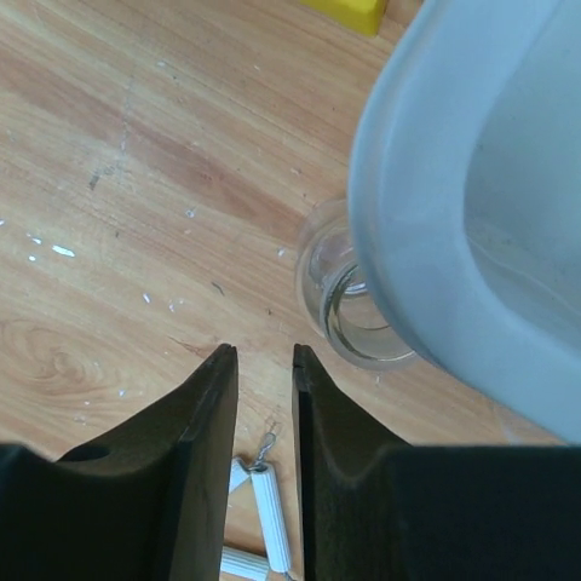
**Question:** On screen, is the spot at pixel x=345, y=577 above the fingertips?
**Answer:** No.

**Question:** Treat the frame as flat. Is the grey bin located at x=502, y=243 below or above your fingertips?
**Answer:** In the frame, the grey bin located at x=502, y=243 is above the fingertips.

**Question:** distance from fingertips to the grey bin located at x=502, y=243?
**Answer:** The grey bin located at x=502, y=243 is located 0.118 m from the end effector's fingertips.

